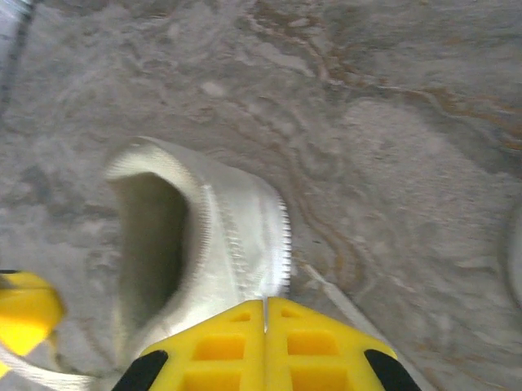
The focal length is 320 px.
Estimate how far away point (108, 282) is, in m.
0.308
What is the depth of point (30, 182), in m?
0.426
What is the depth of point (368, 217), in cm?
20.8
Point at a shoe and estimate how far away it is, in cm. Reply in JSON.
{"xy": [205, 226], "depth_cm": 15.2}
